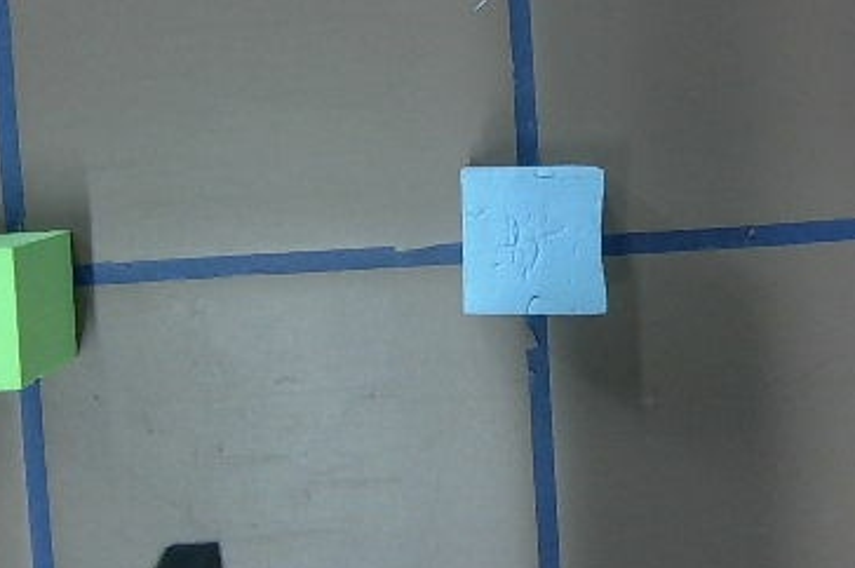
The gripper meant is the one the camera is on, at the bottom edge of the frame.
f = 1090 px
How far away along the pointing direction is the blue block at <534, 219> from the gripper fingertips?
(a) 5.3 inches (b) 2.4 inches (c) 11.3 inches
(c) 11.3 inches
